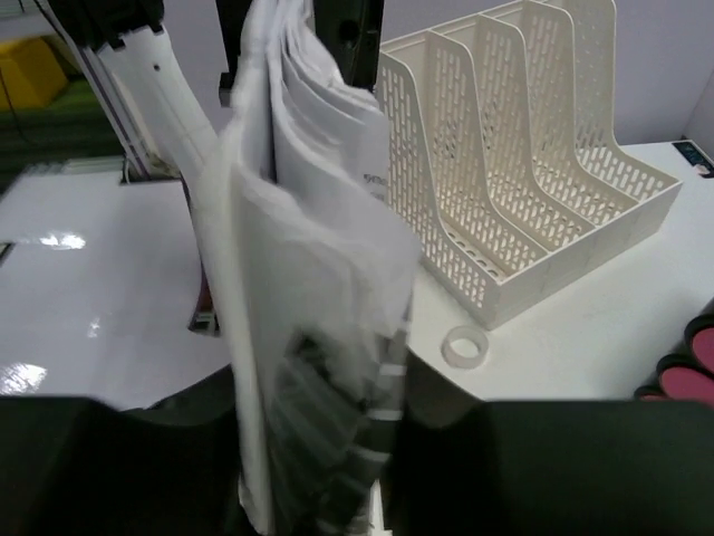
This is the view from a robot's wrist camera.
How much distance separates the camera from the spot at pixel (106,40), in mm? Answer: Maybe 429 millimeters.
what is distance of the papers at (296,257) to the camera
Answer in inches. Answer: Roughly 2.8 inches.
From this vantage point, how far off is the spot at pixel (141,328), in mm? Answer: Depth: 605 millimeters.
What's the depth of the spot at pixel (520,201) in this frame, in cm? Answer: Its depth is about 64.3 centimeters.
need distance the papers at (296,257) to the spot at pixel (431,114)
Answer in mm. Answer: Estimated: 568 millimeters.
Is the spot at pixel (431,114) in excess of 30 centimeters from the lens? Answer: yep
